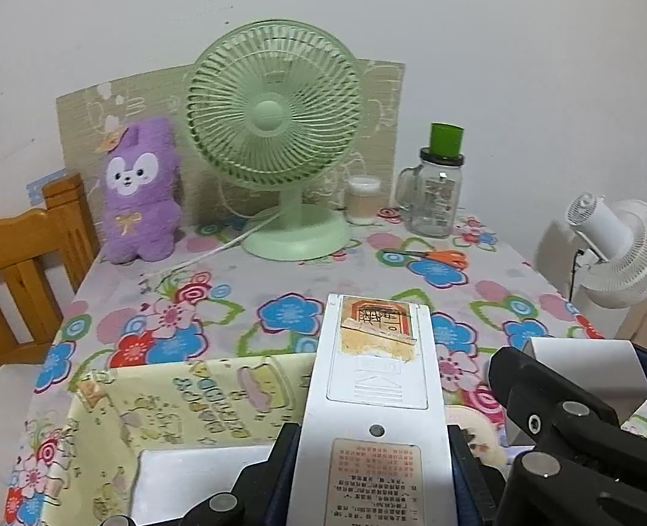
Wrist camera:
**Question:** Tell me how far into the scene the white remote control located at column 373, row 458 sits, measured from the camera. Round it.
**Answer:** 3 inches

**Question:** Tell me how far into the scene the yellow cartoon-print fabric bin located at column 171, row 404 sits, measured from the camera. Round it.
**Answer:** 9 inches

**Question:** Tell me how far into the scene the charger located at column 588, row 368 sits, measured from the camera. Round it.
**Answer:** 4 inches

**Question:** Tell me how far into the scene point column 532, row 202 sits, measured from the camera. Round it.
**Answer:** 31 inches

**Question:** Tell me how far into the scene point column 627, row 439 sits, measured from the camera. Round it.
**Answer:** 2 inches

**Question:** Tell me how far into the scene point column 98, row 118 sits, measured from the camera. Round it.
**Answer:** 20 inches

